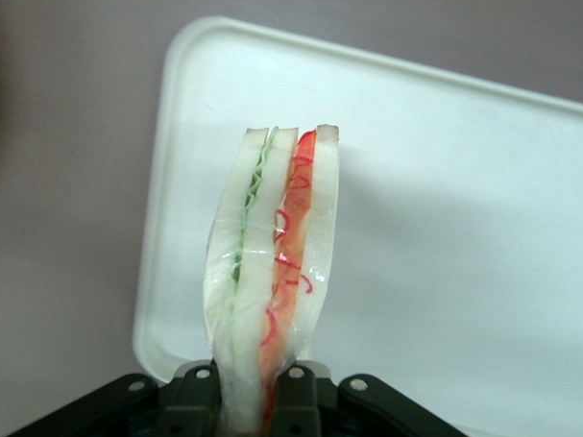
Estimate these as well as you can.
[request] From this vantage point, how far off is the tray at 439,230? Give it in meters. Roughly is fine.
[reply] 0.26
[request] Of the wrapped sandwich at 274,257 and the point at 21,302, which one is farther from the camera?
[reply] point at 21,302
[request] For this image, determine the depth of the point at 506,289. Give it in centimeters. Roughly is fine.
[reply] 26
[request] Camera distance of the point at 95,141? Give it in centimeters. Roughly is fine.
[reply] 26
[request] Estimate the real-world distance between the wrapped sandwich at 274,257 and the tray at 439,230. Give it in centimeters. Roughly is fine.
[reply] 16
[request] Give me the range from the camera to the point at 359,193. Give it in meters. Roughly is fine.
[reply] 0.25
